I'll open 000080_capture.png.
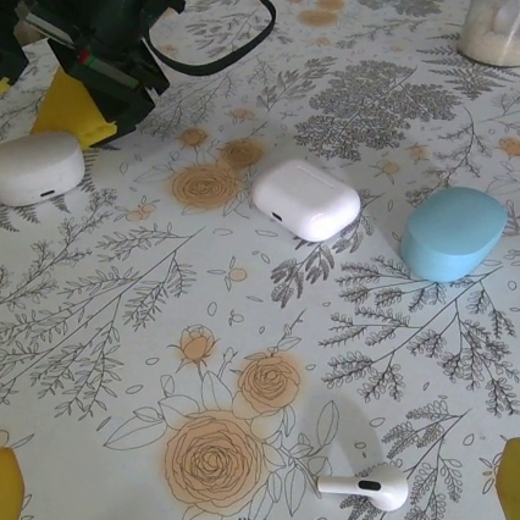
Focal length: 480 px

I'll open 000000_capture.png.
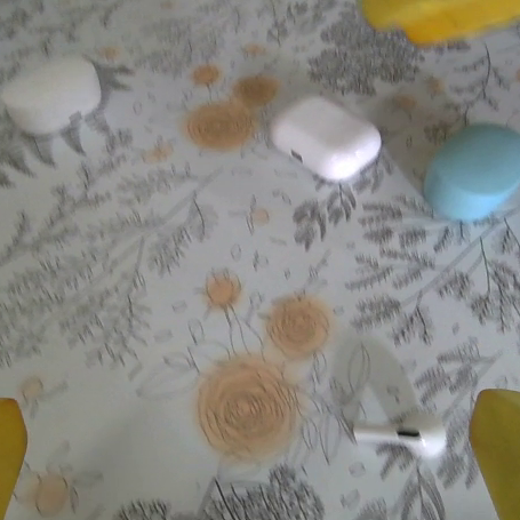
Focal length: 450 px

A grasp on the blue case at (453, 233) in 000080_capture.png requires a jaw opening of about 2.2 inches.
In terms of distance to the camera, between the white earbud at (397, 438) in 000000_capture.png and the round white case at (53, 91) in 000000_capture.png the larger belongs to the round white case.
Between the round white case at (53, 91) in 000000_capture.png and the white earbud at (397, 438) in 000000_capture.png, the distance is 10.1 inches.
